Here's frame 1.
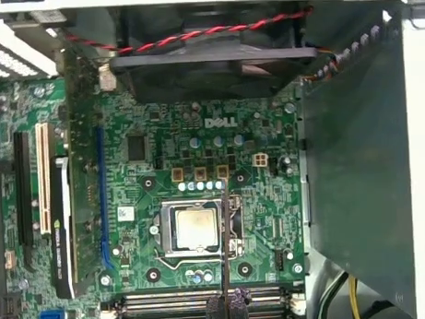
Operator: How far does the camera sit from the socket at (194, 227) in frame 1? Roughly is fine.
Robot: 29 cm
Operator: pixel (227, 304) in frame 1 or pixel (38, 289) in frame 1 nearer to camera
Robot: pixel (227, 304) in frame 1
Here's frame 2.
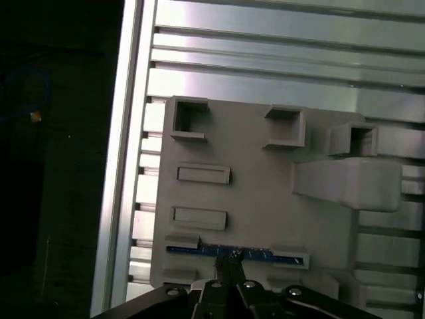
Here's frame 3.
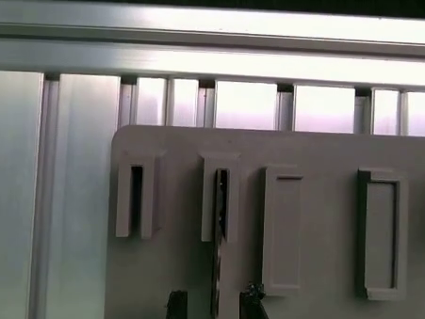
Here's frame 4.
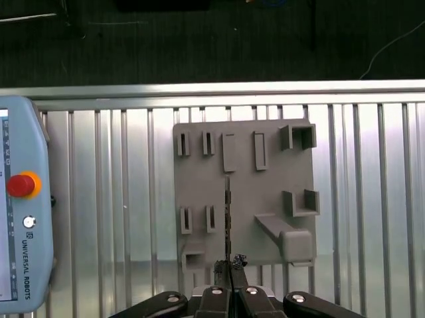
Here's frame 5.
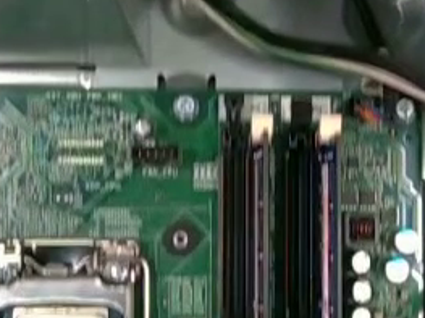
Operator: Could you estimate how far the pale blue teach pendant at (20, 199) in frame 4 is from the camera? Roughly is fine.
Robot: 35 cm
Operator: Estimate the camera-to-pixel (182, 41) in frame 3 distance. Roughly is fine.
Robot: 19 cm
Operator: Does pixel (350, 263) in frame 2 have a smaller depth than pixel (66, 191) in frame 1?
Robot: nope
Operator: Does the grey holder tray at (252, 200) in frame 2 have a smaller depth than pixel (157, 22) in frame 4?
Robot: yep
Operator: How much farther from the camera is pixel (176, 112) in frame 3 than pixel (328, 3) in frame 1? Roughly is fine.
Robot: 3 cm
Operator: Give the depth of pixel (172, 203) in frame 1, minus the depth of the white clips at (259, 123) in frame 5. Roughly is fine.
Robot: 10 cm
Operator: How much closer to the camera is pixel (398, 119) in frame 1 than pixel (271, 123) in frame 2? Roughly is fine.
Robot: 11 cm
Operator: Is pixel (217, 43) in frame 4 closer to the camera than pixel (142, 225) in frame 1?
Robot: nope
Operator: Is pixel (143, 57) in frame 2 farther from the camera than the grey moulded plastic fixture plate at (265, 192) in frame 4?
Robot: nope
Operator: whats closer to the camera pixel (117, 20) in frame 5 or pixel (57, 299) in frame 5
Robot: pixel (117, 20) in frame 5
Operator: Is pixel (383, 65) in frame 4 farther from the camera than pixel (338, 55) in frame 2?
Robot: yep
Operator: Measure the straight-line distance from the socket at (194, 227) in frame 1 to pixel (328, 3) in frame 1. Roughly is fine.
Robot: 20 cm
